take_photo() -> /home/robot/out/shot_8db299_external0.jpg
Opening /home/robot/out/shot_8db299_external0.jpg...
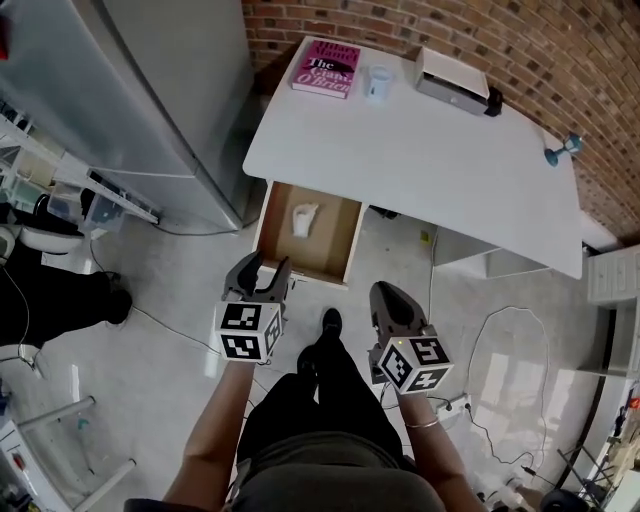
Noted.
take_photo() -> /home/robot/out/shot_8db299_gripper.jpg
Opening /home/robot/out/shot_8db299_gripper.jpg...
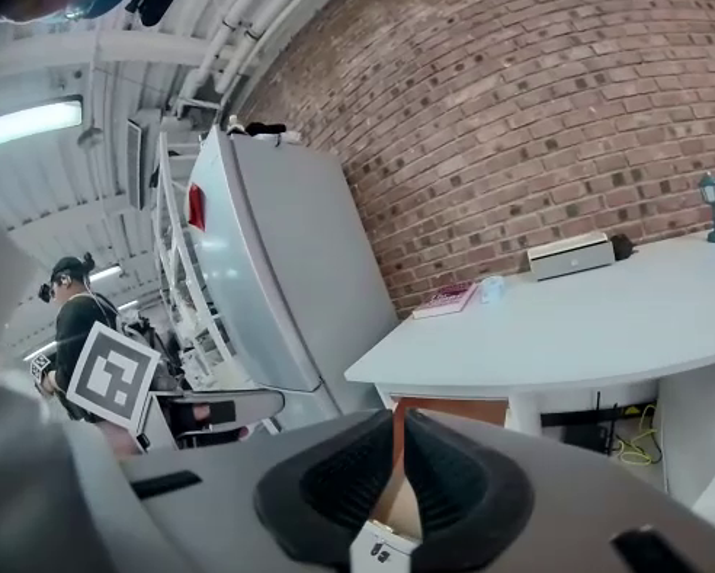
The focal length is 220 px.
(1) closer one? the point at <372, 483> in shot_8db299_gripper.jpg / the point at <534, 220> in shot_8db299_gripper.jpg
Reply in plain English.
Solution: The point at <372, 483> in shot_8db299_gripper.jpg is in front.
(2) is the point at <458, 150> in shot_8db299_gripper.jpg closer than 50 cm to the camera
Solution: no
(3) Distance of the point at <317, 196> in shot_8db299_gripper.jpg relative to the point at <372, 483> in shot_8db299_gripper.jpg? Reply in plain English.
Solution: Close to 86.7 cm.
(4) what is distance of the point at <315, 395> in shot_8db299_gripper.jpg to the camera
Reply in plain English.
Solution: About 60.6 cm from the camera.
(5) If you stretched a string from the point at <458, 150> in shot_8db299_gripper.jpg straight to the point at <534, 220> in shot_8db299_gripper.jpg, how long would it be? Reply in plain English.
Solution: roughly 37.6 cm
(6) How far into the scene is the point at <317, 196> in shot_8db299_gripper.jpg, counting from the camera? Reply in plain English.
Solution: 81.7 cm or so.
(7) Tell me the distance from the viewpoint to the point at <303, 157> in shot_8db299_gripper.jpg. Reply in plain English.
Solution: 80.4 cm.
